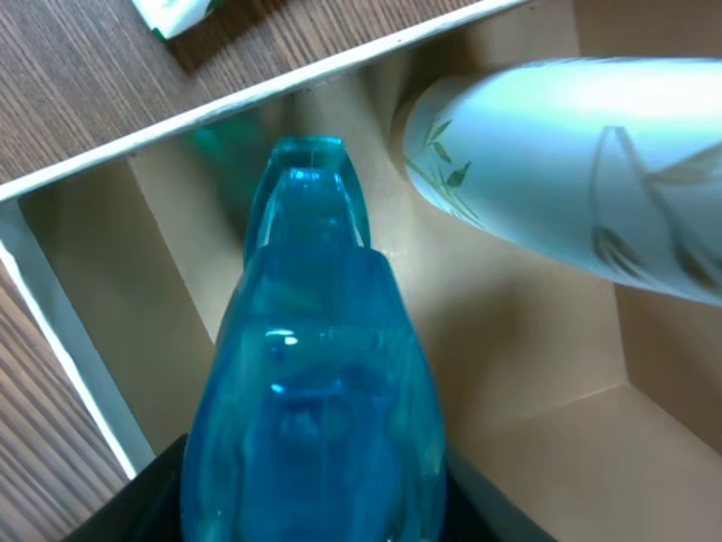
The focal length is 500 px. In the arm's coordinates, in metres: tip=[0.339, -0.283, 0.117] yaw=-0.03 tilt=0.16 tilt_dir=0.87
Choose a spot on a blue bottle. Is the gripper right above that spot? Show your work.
Blue bottle: at (313, 474)
Spot straight below the gripper: (285, 261)
Error right in the picture ≈ -0.003 m
Error up in the picture ≈ 0.017 m, after correcting for the viewing angle (in raw pixels, the point is below the landing spot)
Picture right, in the arm's axes = (cos(yaw), sin(yaw)) = (cos(-0.03), sin(-0.03)) = (1.000, -0.030)
Picture up, in the arm's axes = (-sin(yaw), cos(yaw)) = (0.030, 1.000)
Move = error right × picture right + error up × picture up = -0.003 × (1.000, -0.030) + 0.017 × (0.030, 1.000) = (-0.002, 0.017) m
Goal = tip + move = (0.339, -0.283) + (-0.002, 0.017) = (0.337, -0.266) m
Distance to move = √((-0.002)² + 0.017²) = 0.017 m
Lined up (within 0.02 m)? 0.017 < 0.02, so yes
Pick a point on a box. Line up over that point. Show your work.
Box: at (623, 394)
Spot straight below the gripper: (285, 261)
Error right in the picture ≈ 0.163 m
Error up in the picture ≈ -0.065 m
Picture right, in the arm's axes = (cos(yaw), sin(yaw)) = (cos(-0.03), sin(-0.03)) = (1.000, -0.030)
Picture up, in the arm's axes = (-sin(yaw), cos(yaw)) = (0.030, 1.000)
Move = error right × picture right + error up × picture up = 0.163 × (1.000, -0.030) + (-0.065) × (0.030, 1.000) = (0.161, -0.070) m
Goal = tip + move = (0.339, -0.283) + (0.161, -0.070) = (0.500, -0.353) m
Distance to move = √(0.161² + (-0.070)²) = 0.176 m
Lined up to begin with (within 0.02 m)? 0.176 ≥ 0.02, so no
